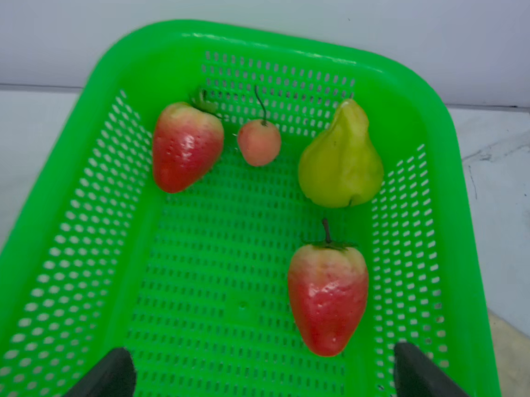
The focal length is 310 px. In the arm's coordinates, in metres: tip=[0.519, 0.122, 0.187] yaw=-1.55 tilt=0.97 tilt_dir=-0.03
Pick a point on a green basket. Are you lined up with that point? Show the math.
Green basket: pixel (252, 34)
Going straight down, the gripper lands at: (241, 363)
Error right in the image ≈ 0.003 m
Error up in the image ≈ 0.219 m
Image right, in the arm's axes = (cos(yaw), sin(yaw)) = (cos(-1.55), sin(-1.55)) = (0.021, -1.000)
Image up, in the arm's axes = (-sin(yaw), cos(yaw)) = (1.000, 0.021)
Move = error right · image right + error up · image up = 0.003 · (0.021, -1.000) + 0.219 · (1.000, 0.021) = (0.219, 0.002) m
Goal = tip + move = (0.519, 0.122) + (0.219, 0.002) = (0.738, 0.124) m
Distance to move = √(0.219² + 0.002²) = 0.219 m
Lined up (within 0.02 m)? 0.219 ≥ 0.02, so no
